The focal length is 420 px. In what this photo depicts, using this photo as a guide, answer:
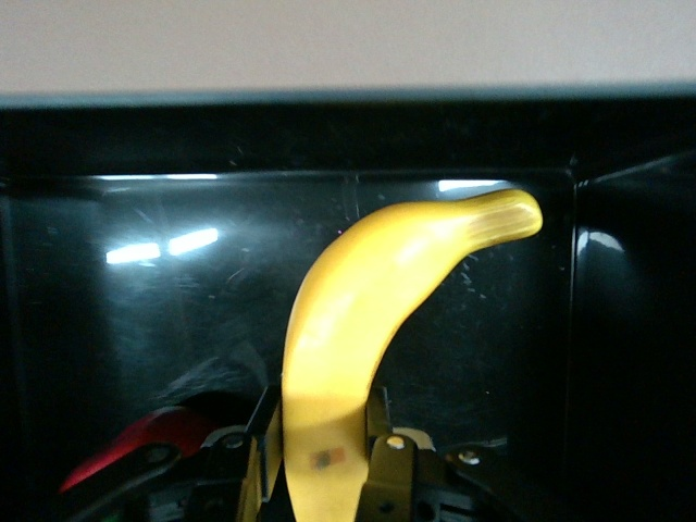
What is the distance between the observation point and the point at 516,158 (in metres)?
0.192

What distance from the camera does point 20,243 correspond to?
0.736 ft

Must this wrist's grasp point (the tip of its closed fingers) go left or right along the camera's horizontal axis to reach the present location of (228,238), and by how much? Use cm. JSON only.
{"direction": "left", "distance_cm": 5.4}

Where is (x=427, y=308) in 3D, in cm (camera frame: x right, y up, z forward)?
(4.0, -2.2, 22.2)

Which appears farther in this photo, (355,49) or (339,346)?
(355,49)

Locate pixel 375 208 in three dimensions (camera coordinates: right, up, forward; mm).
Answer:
(12, 29, 217)

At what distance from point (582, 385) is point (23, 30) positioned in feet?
1.110

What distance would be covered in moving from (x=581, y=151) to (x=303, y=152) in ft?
0.391

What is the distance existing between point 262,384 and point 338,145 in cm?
13.6

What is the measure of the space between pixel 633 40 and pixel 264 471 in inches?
9.95

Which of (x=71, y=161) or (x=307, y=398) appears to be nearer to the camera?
(x=307, y=398)

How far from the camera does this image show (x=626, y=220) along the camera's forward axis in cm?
18.1

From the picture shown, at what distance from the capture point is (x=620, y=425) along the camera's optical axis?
188 millimetres

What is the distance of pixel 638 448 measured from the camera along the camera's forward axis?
0.177 m

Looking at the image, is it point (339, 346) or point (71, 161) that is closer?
point (339, 346)

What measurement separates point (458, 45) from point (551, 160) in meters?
0.074

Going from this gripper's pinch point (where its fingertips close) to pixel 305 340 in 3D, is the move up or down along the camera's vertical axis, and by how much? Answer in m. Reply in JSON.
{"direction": "up", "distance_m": 0.038}

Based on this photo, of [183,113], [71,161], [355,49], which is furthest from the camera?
[355,49]

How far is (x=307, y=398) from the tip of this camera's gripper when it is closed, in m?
0.033

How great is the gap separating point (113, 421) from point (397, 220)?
20.2 centimetres

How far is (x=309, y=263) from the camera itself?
0.221m

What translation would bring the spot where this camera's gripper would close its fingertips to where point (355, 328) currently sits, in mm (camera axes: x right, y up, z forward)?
(11, 42, -29)

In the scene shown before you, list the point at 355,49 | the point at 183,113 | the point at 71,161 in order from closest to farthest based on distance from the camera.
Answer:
the point at 183,113 < the point at 71,161 < the point at 355,49

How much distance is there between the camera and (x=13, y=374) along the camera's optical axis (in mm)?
229

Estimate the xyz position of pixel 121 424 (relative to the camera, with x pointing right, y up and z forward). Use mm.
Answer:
(-128, -89, 233)

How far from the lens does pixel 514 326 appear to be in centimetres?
22.1

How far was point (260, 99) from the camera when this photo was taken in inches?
4.36
